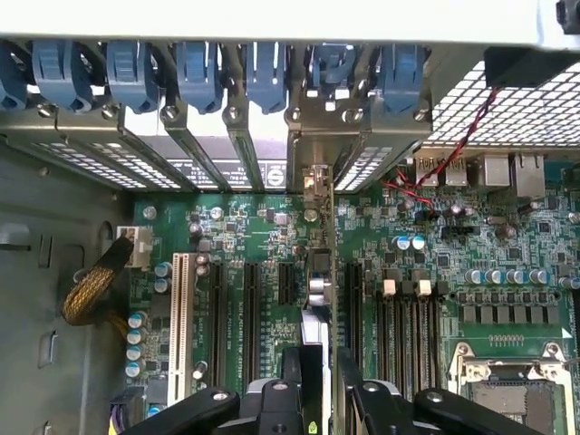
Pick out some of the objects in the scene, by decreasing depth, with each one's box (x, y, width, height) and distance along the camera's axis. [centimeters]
cylindrical capacitor: [558, 277, 22, 13]; 21.9 cm
black PCIe slot: [242, 263, 19, 125]; 21.8 cm
cylindrical capacitor: [506, 269, 19, 16]; 21.6 cm
black PCIe slot: [208, 262, 19, 124]; 21.6 cm
cylindrical capacitor: [154, 262, 18, 16]; 21.5 cm
cylindrical capacitor: [465, 269, 16, 16]; 21.5 cm
cylindrical capacitor: [529, 269, 19, 16]; 21.5 cm
cylindrical capacitor: [485, 269, 17, 16]; 21.4 cm
cylindrical capacitor: [154, 278, 17, 16]; 21.3 cm
cylindrical capacitor: [192, 361, 16, 20]; 21.0 cm
cylindrical capacitor: [126, 328, 21, 16]; 20.8 cm
cylindrical capacitor: [126, 344, 17, 17]; 20.6 cm
cylindrical capacitor: [125, 358, 20, 20]; 20.5 cm
white PCI slot: [168, 253, 28, 153]; 20.3 cm
blue plastic latch: [176, 42, 47, 72]; 10.3 cm
blue plastic latch: [377, 44, 48, 71]; 10.2 cm
blue plastic latch: [106, 41, 54, 73]; 10.2 cm
blue plastic latch: [32, 40, 61, 72]; 10.2 cm
blue plastic latch: [246, 43, 41, 71]; 10.1 cm

